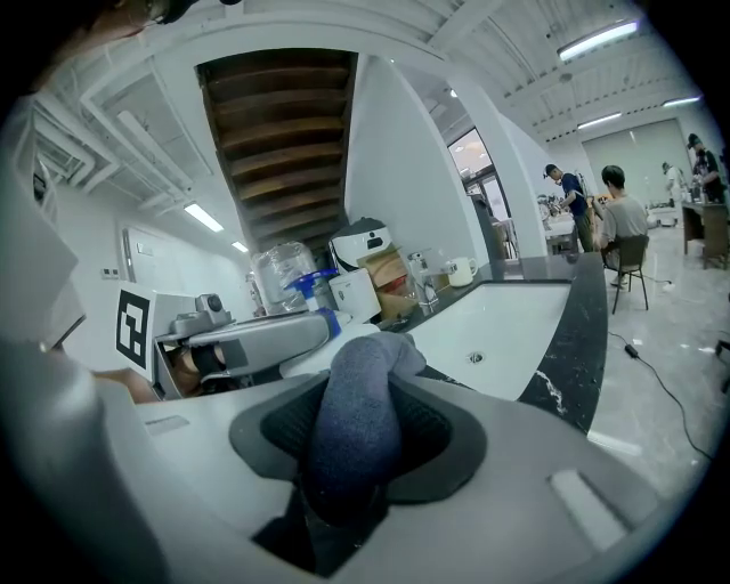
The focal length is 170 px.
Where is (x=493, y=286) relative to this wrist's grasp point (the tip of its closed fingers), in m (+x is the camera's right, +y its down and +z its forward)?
(0.455, -0.057, 0.396)

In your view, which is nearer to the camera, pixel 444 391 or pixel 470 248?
pixel 444 391

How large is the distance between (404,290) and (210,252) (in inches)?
158.16

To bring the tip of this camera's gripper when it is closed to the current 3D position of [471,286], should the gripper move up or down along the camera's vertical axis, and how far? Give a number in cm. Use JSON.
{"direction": "up", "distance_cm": 5.7}

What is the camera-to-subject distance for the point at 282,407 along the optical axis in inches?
2.35

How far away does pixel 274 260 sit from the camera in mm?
1302

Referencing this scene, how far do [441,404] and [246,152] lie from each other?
2.053 m

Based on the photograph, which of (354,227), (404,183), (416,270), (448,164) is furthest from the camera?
(354,227)

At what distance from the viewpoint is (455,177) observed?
0.939 m

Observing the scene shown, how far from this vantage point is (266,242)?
2.143 m

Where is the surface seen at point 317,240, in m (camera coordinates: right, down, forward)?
(-0.651, -0.715, 2.465)

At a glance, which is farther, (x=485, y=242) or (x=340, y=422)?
(x=485, y=242)

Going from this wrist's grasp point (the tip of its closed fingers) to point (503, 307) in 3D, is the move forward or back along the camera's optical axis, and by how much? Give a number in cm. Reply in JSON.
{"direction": "forward", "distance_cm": 28.3}

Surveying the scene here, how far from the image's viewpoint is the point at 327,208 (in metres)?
2.256

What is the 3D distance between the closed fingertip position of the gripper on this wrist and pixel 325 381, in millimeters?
24

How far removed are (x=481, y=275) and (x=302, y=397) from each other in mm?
731

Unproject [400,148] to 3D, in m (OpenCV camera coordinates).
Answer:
(0.312, -1.102, 1.126)

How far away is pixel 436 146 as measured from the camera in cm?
89.7

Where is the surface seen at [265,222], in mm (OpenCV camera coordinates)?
(-1234, -837, 1968)

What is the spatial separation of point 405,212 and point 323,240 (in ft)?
4.817

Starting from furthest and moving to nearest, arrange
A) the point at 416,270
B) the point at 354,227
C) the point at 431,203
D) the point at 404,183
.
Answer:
the point at 354,227
the point at 404,183
the point at 431,203
the point at 416,270

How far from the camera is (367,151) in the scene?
1.433 meters

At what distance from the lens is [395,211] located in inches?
58.57

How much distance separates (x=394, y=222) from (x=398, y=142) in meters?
0.705

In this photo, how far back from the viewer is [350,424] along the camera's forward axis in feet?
0.214

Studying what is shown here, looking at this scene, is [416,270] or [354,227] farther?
[354,227]

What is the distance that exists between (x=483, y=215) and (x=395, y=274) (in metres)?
1.106
